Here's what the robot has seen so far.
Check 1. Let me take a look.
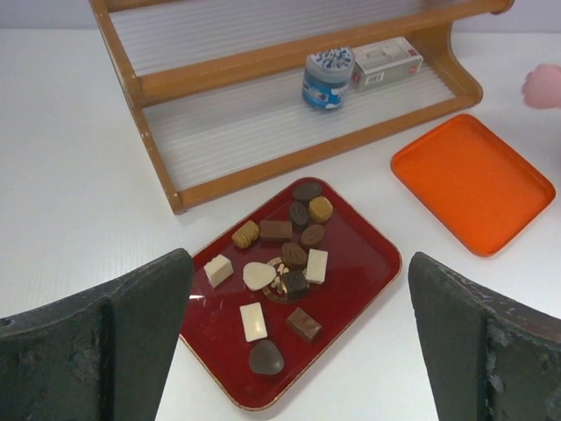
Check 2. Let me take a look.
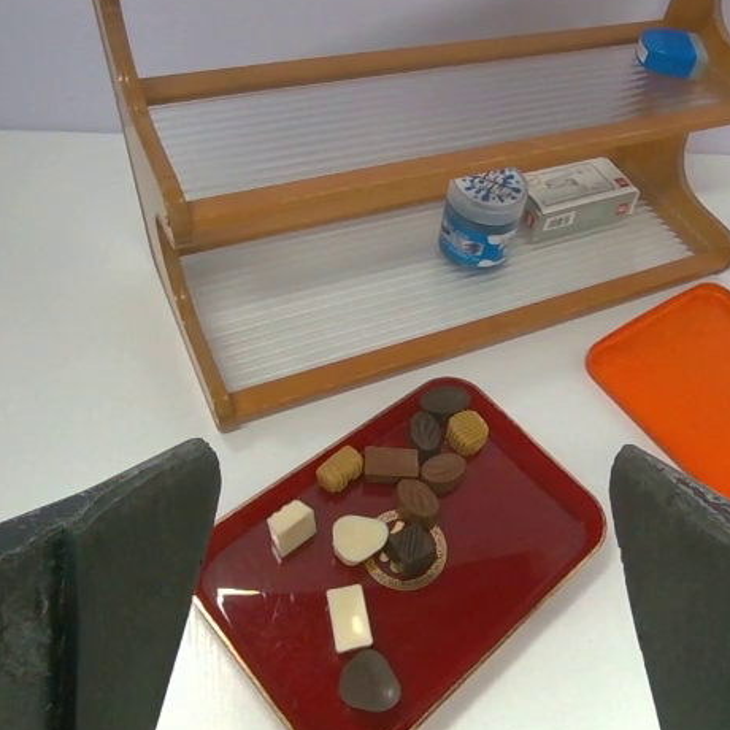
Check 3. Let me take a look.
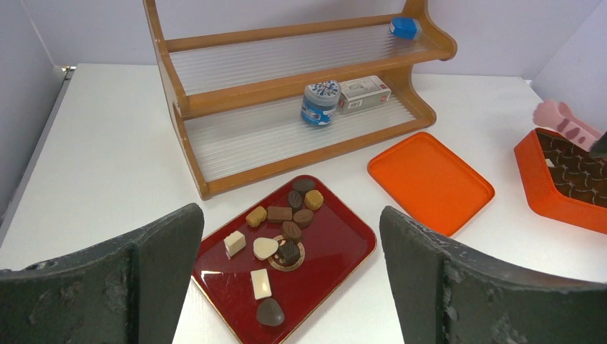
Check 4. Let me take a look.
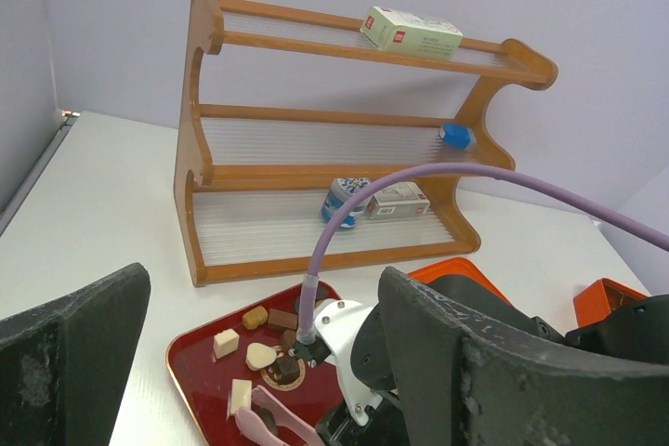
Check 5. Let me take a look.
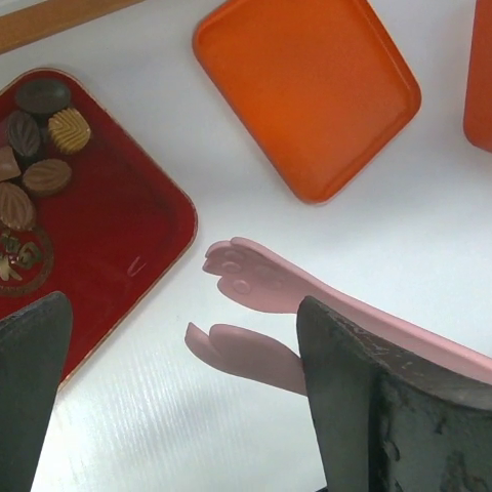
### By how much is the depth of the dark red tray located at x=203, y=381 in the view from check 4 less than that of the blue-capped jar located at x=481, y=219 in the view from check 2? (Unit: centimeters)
10.9 centimeters

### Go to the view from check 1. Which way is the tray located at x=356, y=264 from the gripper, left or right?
right

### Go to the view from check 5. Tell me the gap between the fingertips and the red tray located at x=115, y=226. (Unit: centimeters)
20.0 centimeters

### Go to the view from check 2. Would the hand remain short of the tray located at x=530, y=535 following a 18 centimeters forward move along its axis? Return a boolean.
false

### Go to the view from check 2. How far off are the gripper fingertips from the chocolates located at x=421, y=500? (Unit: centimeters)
30.5 centimeters

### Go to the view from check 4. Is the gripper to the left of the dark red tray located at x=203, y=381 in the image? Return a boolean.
false

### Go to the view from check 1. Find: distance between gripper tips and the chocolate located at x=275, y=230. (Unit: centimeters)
28.7 centimeters

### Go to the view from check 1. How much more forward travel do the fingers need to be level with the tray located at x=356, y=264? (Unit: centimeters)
15.3 centimeters

